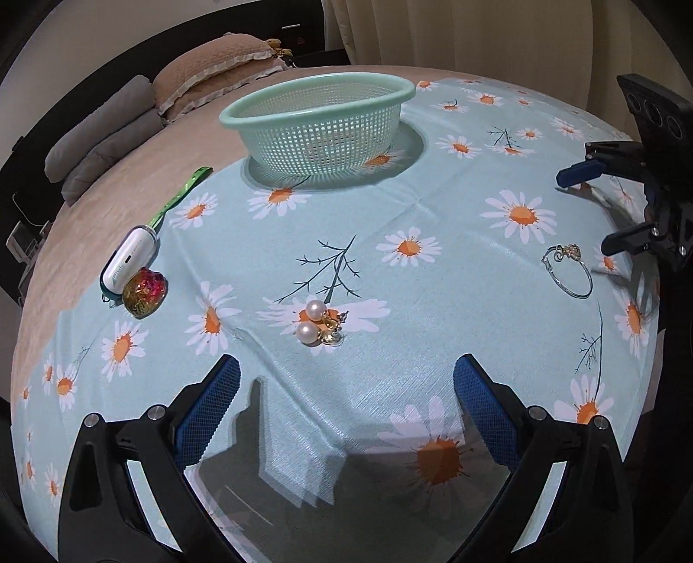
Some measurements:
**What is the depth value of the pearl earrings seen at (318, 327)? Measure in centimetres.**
Somewhere near 14.6 centimetres.

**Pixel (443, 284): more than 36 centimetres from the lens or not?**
Nope.

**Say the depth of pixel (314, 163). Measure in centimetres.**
Estimated at 22.6 centimetres.

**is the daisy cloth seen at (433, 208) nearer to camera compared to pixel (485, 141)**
Yep.

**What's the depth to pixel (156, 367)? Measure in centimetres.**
Roughly 14.4 centimetres.

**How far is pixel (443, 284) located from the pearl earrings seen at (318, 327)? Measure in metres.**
It's about 0.077 metres.

